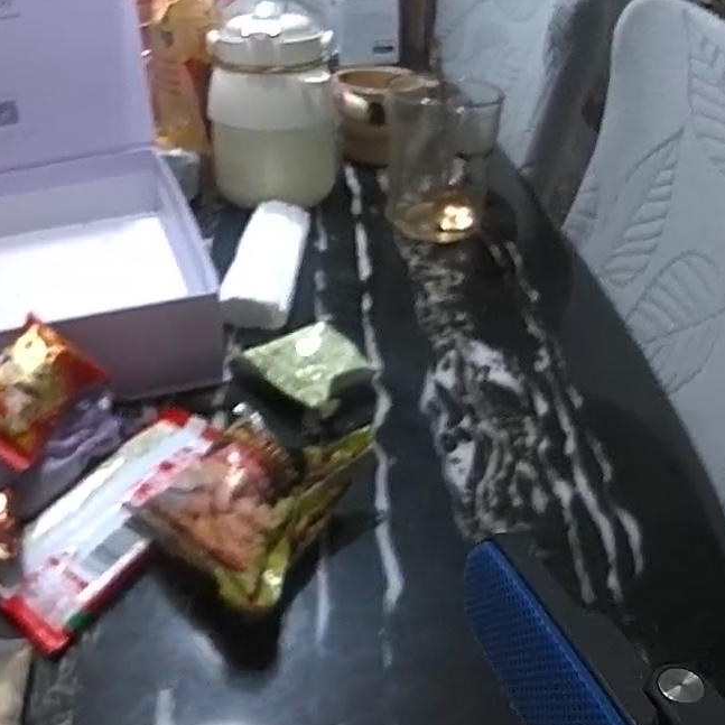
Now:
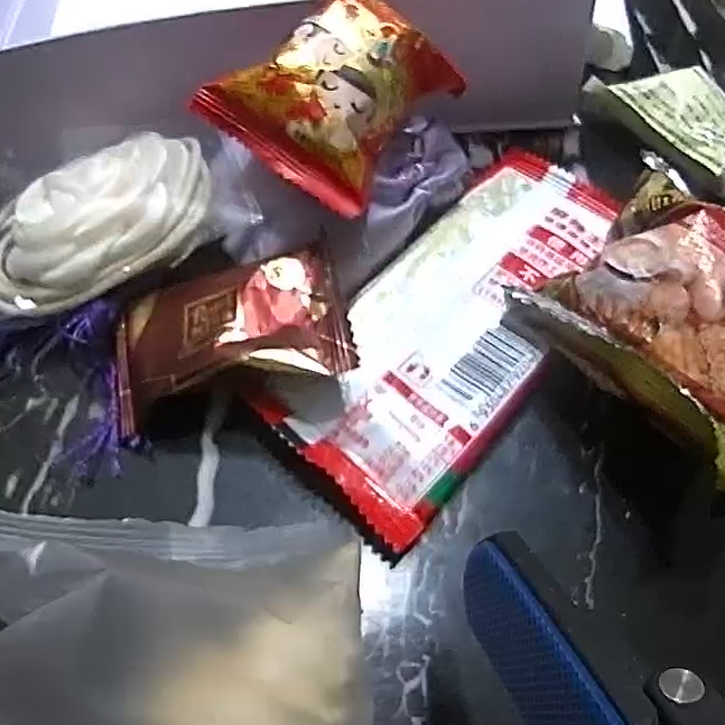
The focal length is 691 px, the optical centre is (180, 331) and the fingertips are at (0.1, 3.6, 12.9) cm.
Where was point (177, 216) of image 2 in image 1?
out of view
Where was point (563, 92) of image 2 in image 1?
[204, 364]
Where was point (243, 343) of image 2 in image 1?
out of view
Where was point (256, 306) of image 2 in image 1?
out of view
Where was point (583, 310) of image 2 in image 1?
[160, 513]
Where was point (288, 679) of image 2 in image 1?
out of view
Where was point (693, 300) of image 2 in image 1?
[212, 501]
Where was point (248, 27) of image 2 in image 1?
out of view
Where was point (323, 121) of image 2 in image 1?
[6, 415]
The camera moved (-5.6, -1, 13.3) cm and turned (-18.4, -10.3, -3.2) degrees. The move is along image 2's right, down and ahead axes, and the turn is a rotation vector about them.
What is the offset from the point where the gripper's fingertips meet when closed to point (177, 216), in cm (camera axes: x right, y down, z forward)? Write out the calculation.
Same point in image 1: out of view, so can't triangulate
Depth by eye ≈ 18.9 cm
Right of the camera = (x − centre x) × depth / focal length = (177 − 180) × 18.9 / 691 = -0.1 cm
Down from the camera = (y − centre y) × depth / focal length = (216 − 331) × 18.9 / 691 = -3.1 cm
From the fingertips = (right, down, depth) − fingertips = (-0.1, -3.1, 18.9) − (0.1, 3.6, 12.9) = (-0.2, -6.7, 6.0) cm
Would closing now pinch that exact spot? no
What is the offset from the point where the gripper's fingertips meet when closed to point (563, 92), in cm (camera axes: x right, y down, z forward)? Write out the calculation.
Same point in image 1: (204, 364)
Lens distortion: too large to triangulate
Depth by eye ≈ 21.2 cm
Right of the camera ≈ 13.8 cm
Down from the camera ≈ -8.7 cm
From the fingertips = (right, down, depth) − fingertips = (13.8, -8.7, 21.2) − (0.1, 3.6, 12.9) = (13.7, -12.3, 8.3) cm
Would closing now pinch that exact spot? no
